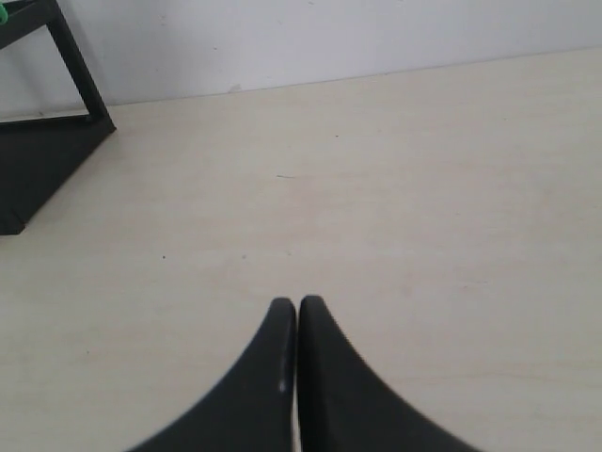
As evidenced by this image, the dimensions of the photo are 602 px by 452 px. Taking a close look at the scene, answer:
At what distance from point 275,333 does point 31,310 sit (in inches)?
14.82

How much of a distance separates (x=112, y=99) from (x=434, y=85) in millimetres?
482

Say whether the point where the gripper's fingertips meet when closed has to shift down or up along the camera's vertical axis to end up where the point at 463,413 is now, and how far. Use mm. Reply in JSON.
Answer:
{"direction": "down", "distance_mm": 84}

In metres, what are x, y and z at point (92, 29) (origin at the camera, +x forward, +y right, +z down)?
(0.657, -0.291, -0.249)

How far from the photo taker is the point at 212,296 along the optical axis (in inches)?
14.50

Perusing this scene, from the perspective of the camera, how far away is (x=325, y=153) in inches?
20.10

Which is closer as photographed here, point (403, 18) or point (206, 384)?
point (206, 384)

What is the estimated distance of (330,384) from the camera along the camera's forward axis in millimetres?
77

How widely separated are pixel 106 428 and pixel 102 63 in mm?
555

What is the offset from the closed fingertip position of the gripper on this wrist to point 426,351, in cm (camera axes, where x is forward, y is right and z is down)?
(17.6, 8.1, 6.0)

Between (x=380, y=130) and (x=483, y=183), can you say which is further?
(x=380, y=130)

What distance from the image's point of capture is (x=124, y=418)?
29.7 centimetres

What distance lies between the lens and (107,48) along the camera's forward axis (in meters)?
0.672

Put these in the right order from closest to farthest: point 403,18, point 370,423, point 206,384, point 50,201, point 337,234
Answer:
point 370,423
point 206,384
point 337,234
point 50,201
point 403,18

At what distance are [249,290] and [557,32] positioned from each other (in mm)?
529

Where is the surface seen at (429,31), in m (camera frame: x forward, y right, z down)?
(0.615, 0.171, -0.231)

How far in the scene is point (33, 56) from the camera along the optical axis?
0.704 m

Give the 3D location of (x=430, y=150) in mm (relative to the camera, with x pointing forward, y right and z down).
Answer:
(479, 134, -58)

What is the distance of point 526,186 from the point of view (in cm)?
40.8

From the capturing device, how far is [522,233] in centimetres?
36.5

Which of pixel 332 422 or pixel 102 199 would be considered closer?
pixel 332 422

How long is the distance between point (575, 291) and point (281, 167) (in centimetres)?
29.6

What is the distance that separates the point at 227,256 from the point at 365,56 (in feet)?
1.250

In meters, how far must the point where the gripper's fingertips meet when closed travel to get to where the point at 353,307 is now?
0.221

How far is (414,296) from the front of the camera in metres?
0.333

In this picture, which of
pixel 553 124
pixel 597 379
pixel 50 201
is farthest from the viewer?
pixel 50 201

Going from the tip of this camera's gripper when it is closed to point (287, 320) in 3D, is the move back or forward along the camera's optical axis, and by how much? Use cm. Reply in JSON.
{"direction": "back", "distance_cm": 2.0}
